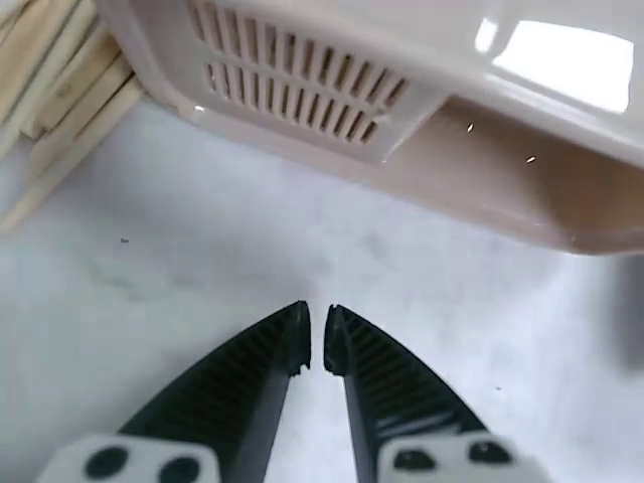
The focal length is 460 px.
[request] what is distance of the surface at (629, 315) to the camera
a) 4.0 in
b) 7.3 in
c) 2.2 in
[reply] b
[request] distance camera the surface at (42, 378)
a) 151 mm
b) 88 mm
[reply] a
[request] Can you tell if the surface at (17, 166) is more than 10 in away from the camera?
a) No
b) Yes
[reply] a
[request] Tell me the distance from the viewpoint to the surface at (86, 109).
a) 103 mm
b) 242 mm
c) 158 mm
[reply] c
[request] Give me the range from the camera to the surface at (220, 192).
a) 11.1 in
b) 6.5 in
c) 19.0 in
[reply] b
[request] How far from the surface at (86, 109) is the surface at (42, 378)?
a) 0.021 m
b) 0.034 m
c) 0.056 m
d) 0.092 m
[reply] d
